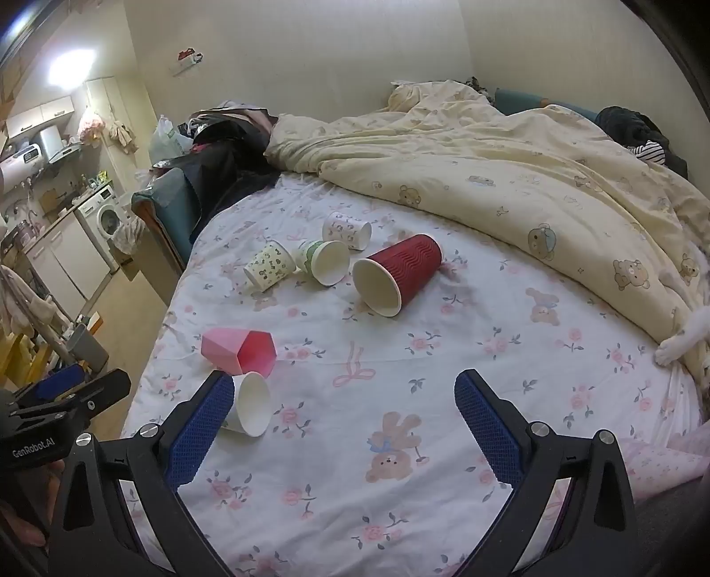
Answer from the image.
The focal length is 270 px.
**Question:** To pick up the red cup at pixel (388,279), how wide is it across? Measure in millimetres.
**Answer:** 76 mm

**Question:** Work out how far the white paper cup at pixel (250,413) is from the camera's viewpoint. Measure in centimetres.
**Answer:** 26.5 cm

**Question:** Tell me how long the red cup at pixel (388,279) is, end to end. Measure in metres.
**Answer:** 0.134 m

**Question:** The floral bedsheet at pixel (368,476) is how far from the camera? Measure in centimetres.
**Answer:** 22.0 cm

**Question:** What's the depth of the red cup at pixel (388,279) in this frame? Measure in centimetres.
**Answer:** 33.2 cm

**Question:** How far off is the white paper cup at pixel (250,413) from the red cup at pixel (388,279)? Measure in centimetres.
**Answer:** 22.5 cm

